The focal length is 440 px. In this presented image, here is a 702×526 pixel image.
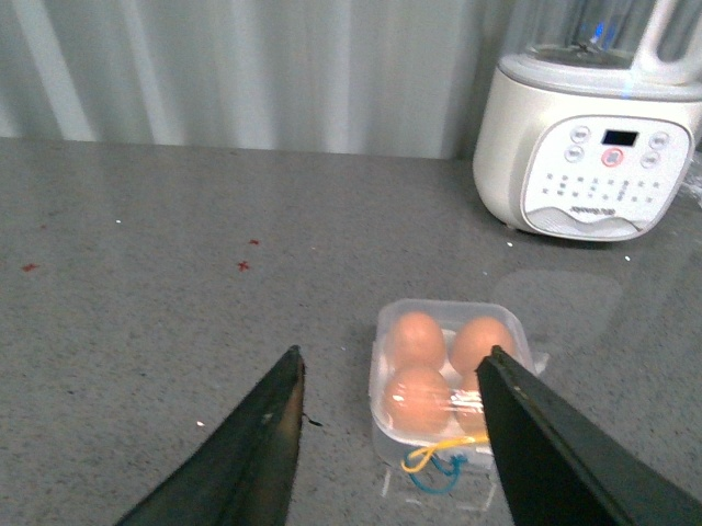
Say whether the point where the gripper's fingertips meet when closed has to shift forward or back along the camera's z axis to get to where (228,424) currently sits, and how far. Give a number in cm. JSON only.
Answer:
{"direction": "back", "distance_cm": 2.9}

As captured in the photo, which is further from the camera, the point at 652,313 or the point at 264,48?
the point at 264,48

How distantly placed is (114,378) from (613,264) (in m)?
0.499

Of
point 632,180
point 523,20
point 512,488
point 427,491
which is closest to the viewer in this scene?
point 512,488

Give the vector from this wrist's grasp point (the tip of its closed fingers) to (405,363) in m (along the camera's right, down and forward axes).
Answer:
(0.025, 0.037, 0.171)

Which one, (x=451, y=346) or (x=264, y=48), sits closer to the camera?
(x=451, y=346)

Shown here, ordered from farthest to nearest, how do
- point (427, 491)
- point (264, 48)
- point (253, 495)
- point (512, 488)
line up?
1. point (264, 48)
2. point (427, 491)
3. point (512, 488)
4. point (253, 495)

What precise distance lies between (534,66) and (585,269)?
221 millimetres

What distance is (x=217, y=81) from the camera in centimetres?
68.1

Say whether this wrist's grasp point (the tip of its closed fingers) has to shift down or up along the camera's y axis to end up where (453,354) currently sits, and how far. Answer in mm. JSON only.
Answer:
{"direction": "down", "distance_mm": 35}

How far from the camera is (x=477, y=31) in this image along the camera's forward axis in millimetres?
619

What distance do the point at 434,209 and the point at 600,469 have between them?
527mm

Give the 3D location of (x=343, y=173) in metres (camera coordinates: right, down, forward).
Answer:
(-0.010, -0.146, 0.664)

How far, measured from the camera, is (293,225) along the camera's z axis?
1.724 ft

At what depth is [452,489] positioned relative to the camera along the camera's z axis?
0.262 meters

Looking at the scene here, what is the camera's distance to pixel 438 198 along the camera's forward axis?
0.604 m

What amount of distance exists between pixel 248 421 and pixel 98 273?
427 mm

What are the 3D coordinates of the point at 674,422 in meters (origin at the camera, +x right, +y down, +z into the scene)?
(0.230, 0.109, 0.309)

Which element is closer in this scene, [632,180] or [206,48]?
[632,180]

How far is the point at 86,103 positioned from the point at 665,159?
31.93 inches

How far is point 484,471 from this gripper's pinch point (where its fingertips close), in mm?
206

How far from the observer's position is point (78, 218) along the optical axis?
519mm

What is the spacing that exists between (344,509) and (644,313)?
33.7 cm

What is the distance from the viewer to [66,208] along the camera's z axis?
0.539 meters

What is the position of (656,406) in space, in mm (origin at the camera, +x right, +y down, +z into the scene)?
(226, 101, 320)

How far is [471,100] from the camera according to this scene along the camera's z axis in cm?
67.3

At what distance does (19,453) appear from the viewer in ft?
0.887
